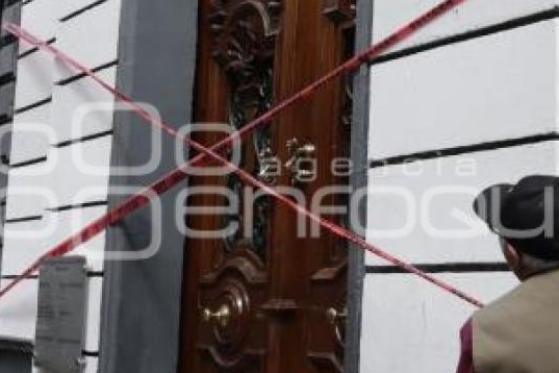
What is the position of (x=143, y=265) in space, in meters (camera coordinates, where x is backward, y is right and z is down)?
(-5.59, -0.72, 0.42)

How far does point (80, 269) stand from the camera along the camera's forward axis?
575cm

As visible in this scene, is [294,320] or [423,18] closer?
[423,18]

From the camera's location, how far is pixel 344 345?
4.41 meters

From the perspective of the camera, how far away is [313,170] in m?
4.76

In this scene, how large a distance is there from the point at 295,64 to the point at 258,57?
405 mm

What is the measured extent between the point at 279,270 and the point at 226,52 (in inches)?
52.8

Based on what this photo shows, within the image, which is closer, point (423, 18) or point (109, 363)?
point (423, 18)

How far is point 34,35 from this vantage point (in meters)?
6.84

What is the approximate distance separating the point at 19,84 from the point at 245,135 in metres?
2.29

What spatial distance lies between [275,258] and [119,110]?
1.33m

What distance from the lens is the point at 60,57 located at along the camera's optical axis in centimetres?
623

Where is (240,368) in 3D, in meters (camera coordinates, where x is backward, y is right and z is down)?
(-5.17, -0.19, 0.89)

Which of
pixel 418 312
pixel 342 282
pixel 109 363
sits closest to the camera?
pixel 418 312

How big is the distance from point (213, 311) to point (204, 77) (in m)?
1.31

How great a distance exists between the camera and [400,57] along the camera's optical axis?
13.1 feet

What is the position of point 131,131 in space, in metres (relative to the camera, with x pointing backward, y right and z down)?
(-5.64, -0.79, -0.29)

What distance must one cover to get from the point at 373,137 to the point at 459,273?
71cm

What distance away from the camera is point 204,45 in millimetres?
5853

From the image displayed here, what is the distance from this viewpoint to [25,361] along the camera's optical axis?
642 centimetres

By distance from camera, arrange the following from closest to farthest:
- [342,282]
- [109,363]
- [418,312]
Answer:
[418,312] < [342,282] < [109,363]

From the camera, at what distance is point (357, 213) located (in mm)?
4151

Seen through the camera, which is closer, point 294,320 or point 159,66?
point 294,320
